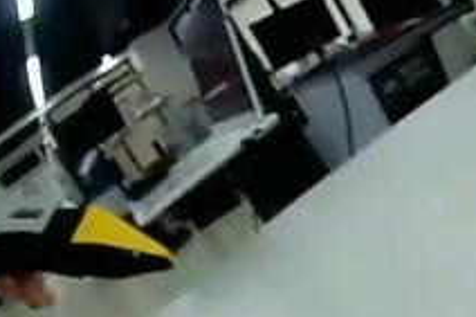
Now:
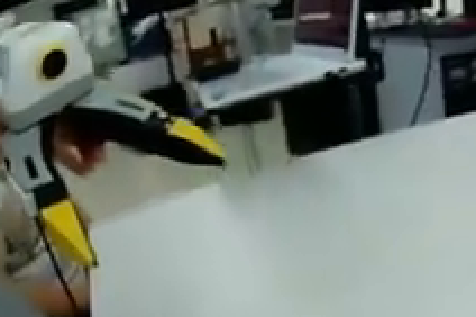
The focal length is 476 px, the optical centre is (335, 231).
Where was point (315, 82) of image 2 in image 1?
[237, 153]
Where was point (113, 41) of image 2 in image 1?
[68, 191]
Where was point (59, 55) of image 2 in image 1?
moved
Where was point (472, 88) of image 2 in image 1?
[410, 94]
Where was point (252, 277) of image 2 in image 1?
out of view
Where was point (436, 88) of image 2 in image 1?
[372, 109]
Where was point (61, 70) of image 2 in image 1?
moved
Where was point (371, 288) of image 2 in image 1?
out of view
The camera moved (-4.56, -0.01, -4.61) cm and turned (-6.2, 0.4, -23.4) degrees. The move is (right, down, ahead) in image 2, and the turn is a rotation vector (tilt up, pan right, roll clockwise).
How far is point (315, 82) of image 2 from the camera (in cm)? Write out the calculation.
Same point in image 1: (237, 153)
Lens distortion: too large to triangulate
Depth ≈ 71.0 cm
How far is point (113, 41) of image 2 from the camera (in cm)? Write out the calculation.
Same point in image 1: (68, 191)
Lens distortion: too large to triangulate
Depth ≈ 461.7 cm
